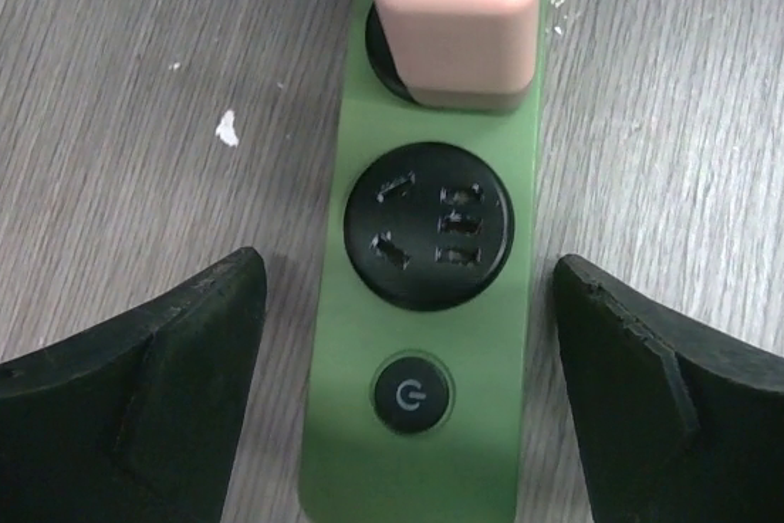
Is the green power strip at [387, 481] within a radius of 1 inch around the gripper fingertips? Reply YES or NO.
NO.
